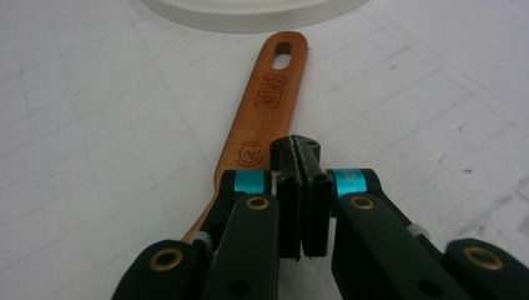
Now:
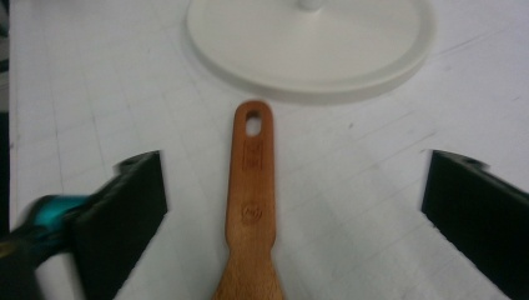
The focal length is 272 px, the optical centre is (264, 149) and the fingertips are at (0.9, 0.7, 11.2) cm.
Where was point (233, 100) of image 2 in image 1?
[176, 37]
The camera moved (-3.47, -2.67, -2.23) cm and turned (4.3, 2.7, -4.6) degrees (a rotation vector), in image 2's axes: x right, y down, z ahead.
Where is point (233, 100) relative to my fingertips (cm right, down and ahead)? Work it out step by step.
Same point in image 1: (176, 37)
Lens distortion: small
Corrected for the turn = (176, 37) rotated by (-4.3, -2.7, 4.6) degrees = (173, 52)
Parallax in x = 173 − 233 = -60 px
Pixels from centre = 173 − 264 = -91 px
Depth = (focal length × move right − pixels from centre × move ahead) ÷ parallax = (272 × (-3.47) − (-91) × (-2.23)) ÷ (-60) = (-943.84 − 202.93) ÷ (-60) = -1146.77 ÷ (-60) = 19.1 cm
Right of the camera = (x − centre x) × depth ÷ focal length = (233 − 264) × 19.1 ÷ 272 = -2.2 cm
Down from the camera = (y − centre y) × depth ÷ focal length = (100 − 149) × 19.1 ÷ 272 = -3.4 cm
Offset = (right, down, depth) − fingertips = (-2.2, -3.4, 19.1) − (0.9, 0.7, 11.2) = (-3.1, -4.1, 7.9) cm
Between the fingers? no
